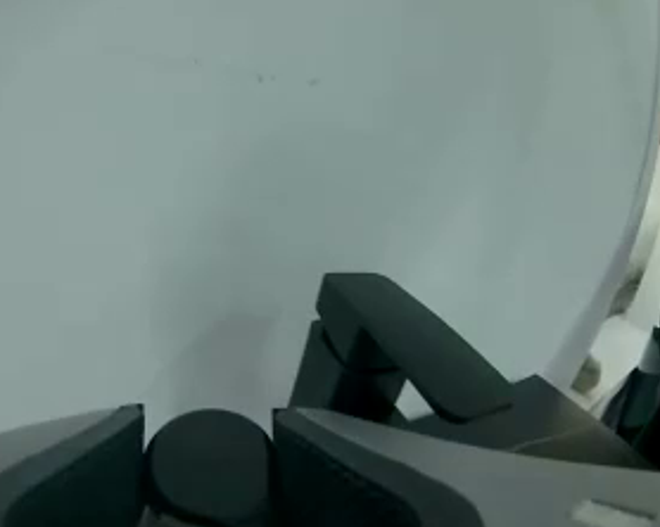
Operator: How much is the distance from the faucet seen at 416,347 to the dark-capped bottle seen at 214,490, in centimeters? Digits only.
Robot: 9.4
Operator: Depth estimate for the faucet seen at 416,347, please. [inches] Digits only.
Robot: 5.8
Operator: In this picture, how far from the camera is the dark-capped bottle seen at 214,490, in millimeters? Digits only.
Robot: 79
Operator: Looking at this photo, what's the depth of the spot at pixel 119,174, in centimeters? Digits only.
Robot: 14.6
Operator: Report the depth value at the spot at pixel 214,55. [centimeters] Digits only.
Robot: 15.0
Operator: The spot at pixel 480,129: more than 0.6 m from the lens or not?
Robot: no
